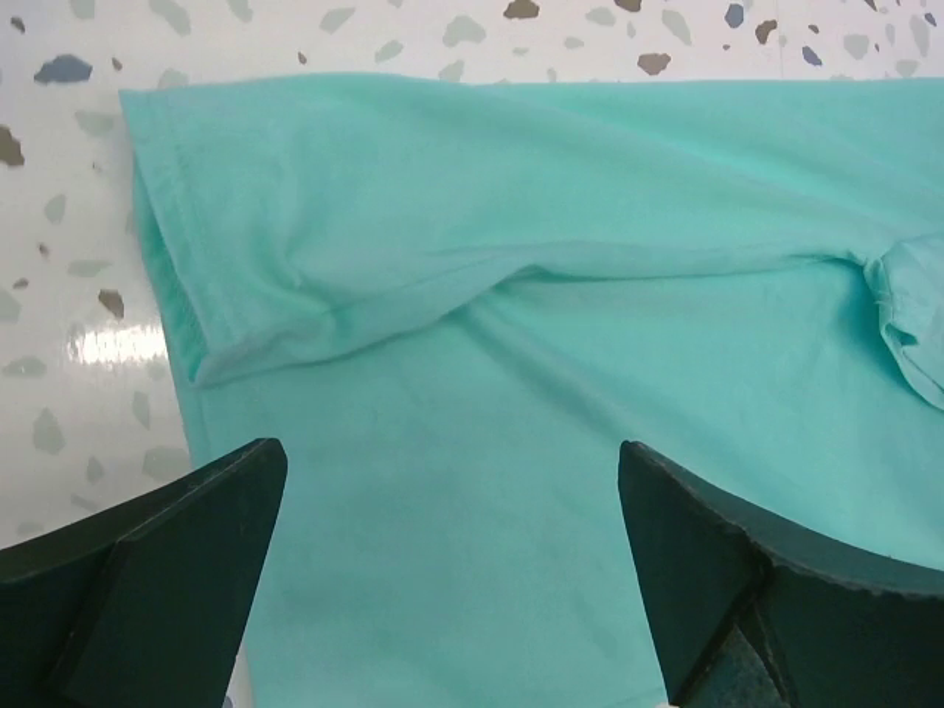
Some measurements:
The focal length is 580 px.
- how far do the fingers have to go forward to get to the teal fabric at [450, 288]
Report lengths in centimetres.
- ~11.4 cm.
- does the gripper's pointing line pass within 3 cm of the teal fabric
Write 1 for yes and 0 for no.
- 0
